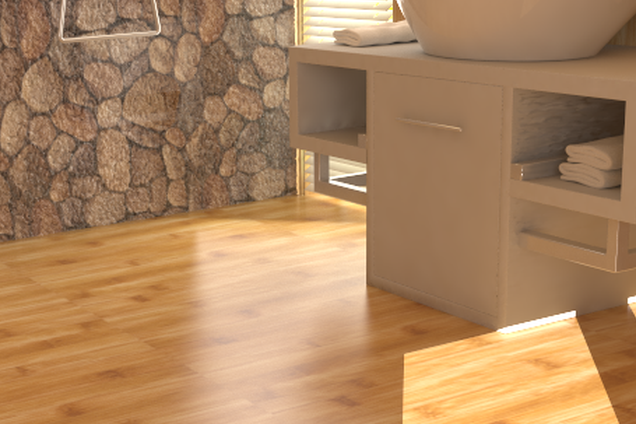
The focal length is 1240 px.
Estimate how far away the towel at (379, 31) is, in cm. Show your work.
Edges: (333, 38), (412, 30)
Real span ≈ 20.6 cm
Span in pixels = √((412 − 333)² + (38 − 30)²) = 79 px
Depth = focal length × real span / span in pixels = 1240 × 20.6 / 79 = 323.3 cm
